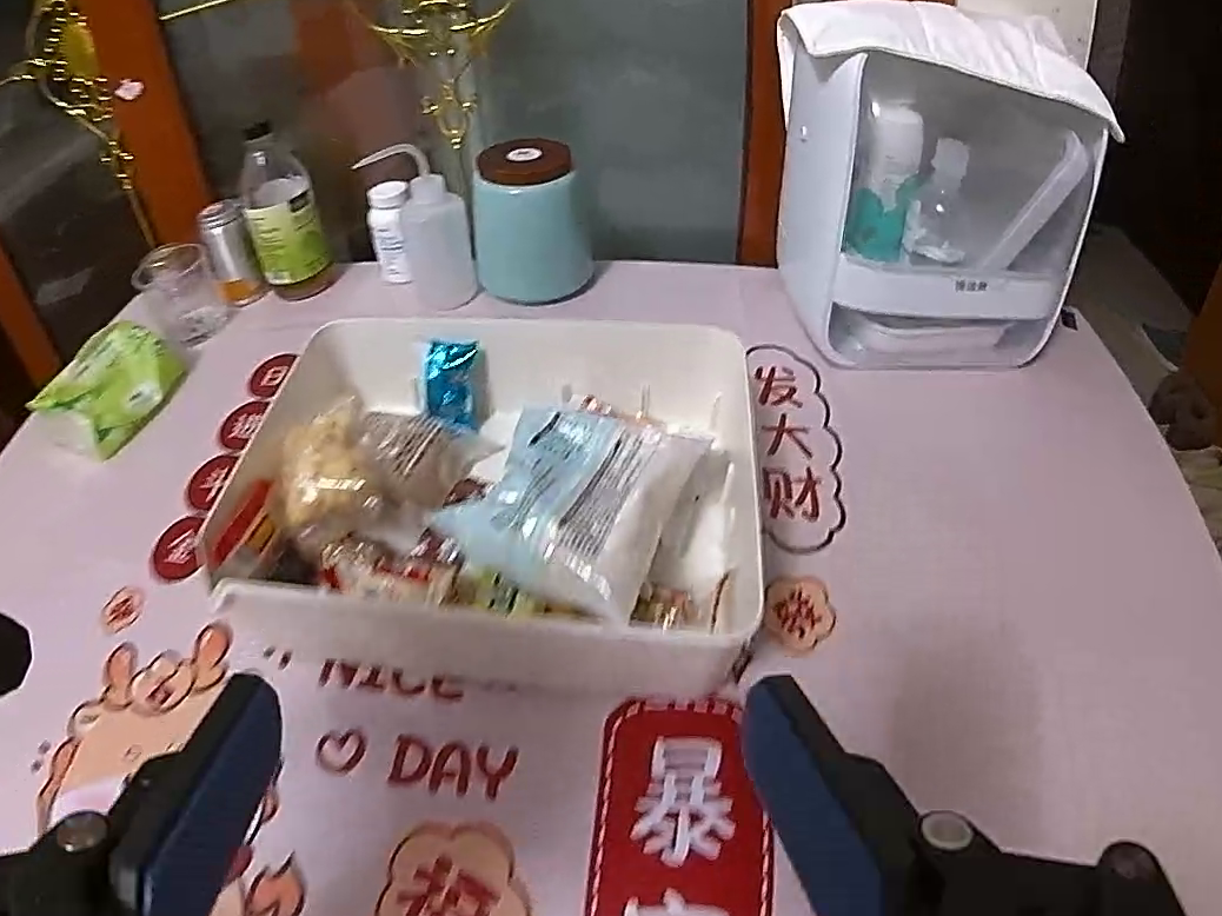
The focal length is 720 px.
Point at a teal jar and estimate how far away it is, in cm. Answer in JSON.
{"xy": [531, 218], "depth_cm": 58.9}
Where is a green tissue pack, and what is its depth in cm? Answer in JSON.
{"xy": [126, 372], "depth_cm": 60.0}
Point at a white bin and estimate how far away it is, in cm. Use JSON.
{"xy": [688, 377], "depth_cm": 49.5}
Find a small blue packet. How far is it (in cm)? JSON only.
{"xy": [452, 366], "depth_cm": 50.6}
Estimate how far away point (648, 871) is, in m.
0.32
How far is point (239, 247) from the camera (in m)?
0.68
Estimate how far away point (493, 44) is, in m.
0.58
